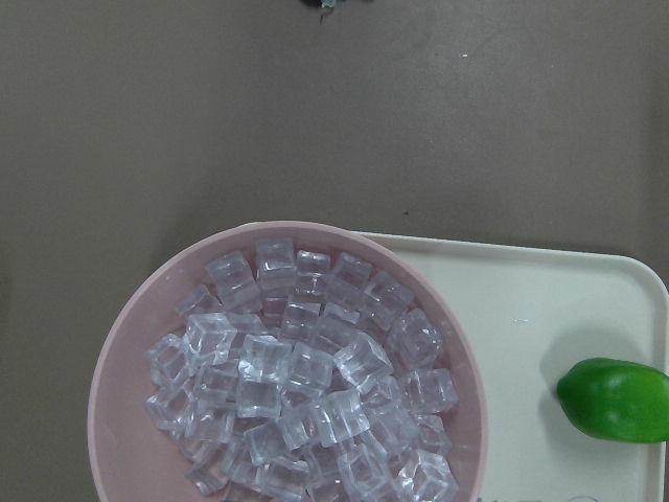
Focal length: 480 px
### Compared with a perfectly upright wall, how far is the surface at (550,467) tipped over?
89°

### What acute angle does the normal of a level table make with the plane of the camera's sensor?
84°

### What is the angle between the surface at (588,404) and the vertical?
41°

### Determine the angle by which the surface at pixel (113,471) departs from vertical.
4°

